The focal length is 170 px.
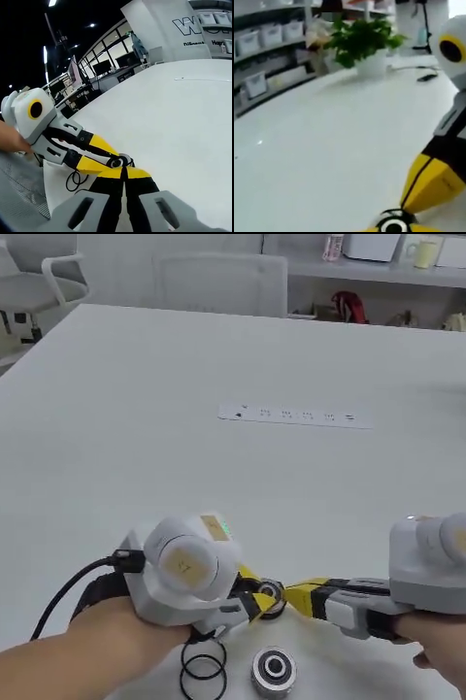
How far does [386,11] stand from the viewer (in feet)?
12.469

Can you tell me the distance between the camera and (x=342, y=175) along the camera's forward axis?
0.209m

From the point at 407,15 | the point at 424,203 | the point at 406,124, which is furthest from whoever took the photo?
the point at 407,15

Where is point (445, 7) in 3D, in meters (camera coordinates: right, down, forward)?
(2.388, -3.258, 3.726)

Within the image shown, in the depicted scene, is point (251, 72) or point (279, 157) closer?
point (279, 157)

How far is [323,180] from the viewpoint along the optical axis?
0.688ft

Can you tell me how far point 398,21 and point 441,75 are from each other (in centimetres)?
461.5

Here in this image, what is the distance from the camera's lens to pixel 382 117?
1.124 feet

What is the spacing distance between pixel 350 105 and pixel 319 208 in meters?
0.326

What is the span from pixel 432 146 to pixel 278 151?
290 mm

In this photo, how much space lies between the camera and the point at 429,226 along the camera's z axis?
0.373 ft

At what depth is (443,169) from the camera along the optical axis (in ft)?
0.324

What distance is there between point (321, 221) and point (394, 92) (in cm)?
41.7

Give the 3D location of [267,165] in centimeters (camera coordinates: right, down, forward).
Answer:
(-15.4, 8.0, 28.3)

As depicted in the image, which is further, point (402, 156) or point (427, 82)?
point (427, 82)

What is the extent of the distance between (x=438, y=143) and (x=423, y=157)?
17 millimetres

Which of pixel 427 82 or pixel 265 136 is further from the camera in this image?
pixel 427 82

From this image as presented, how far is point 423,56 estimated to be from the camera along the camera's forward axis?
4.950 ft

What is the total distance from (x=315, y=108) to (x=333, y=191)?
0.362 meters

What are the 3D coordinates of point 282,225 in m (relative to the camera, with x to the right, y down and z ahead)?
(-0.082, 0.113, 0.155)

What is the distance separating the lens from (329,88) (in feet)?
2.535

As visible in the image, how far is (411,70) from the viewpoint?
0.792 m

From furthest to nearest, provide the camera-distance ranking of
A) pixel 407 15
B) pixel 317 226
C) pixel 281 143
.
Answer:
pixel 407 15 → pixel 281 143 → pixel 317 226
